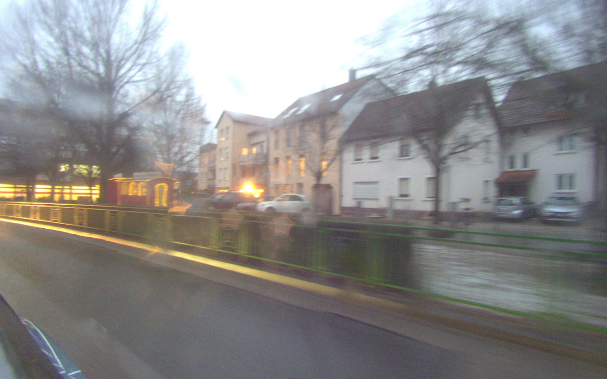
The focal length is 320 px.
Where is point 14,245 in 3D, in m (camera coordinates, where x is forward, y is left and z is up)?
(8.88, 8.01, -1.58)

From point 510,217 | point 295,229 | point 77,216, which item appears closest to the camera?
point 295,229

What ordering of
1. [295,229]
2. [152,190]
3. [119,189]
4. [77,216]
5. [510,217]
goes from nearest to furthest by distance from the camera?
[295,229] < [77,216] < [152,190] < [119,189] < [510,217]

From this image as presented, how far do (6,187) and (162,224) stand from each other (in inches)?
1838

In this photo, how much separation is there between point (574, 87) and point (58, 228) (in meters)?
16.5

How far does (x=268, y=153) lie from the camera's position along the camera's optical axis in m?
35.0

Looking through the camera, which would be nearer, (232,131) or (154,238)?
(154,238)

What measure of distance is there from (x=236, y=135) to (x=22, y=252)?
34.4m

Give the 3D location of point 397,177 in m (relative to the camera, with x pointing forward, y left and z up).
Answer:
(23.68, -7.38, 0.77)

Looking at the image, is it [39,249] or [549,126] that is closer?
[39,249]

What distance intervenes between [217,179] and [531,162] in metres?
36.2

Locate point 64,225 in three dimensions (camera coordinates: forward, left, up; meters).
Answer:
(13.54, 10.06, -1.54)

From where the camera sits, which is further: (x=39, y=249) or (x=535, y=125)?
(x=535, y=125)

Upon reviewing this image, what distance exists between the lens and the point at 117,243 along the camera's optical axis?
9.42 m

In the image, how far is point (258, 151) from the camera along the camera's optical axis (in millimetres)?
40564

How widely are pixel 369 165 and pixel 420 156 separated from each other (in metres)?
4.28

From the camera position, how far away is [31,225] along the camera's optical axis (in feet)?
48.9

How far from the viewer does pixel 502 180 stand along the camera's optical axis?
23.6 metres

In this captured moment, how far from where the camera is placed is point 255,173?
40782 mm

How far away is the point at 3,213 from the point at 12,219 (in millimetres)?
3341

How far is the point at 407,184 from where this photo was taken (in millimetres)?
23202

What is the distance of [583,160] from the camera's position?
833 inches

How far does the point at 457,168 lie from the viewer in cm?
2119
